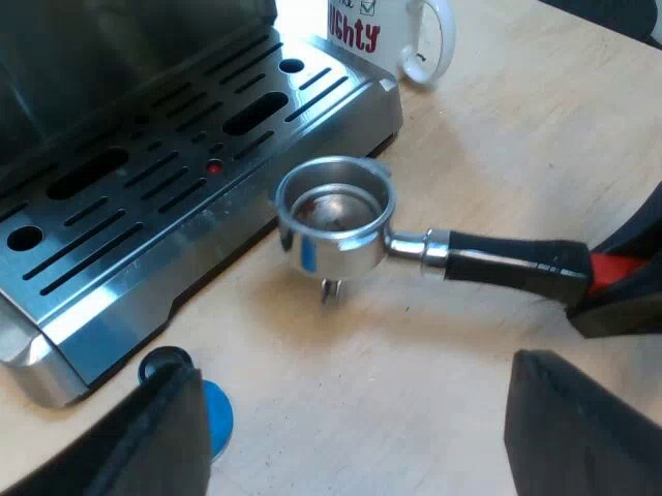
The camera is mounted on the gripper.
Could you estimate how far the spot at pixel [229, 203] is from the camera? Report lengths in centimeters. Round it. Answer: 38
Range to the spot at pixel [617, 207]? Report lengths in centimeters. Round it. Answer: 46
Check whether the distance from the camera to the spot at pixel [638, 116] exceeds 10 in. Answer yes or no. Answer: Yes
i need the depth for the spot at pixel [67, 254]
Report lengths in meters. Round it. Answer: 0.35
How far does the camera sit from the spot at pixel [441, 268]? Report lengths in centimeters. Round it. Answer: 32
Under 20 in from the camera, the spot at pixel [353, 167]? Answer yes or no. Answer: Yes
